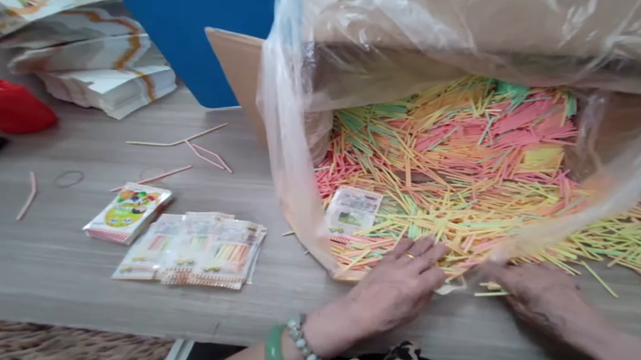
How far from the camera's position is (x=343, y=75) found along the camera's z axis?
0.899ft

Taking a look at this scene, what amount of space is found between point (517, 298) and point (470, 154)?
0.904 ft

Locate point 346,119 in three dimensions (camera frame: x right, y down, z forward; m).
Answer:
(0.043, -0.130, 0.456)

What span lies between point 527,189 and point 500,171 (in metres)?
0.06

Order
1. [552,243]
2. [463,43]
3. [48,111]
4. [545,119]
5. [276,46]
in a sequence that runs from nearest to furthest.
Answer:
[463,43] < [276,46] < [552,243] < [545,119] < [48,111]

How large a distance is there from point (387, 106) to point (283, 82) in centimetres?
23.4

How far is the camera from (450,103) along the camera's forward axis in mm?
426

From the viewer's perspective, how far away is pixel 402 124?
0.45 meters

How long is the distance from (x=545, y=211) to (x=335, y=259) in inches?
12.31

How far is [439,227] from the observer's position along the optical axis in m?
0.36

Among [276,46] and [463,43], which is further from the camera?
[276,46]

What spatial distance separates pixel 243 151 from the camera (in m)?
0.56

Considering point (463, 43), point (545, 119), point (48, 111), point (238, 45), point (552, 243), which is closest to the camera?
point (463, 43)

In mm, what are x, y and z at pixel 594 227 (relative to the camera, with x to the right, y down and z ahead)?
(414, 97, 371)

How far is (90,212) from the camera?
0.51 m

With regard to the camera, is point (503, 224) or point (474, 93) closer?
point (503, 224)

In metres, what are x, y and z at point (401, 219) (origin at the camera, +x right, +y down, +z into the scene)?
(0.117, 0.076, 0.396)

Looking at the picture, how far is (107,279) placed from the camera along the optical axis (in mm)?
427

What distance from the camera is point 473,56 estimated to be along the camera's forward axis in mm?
246

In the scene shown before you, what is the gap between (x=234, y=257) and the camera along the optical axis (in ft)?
1.31

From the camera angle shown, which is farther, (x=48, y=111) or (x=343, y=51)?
(x=48, y=111)

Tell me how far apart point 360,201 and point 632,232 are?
16.27 inches

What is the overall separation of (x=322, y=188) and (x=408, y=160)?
15.0 cm
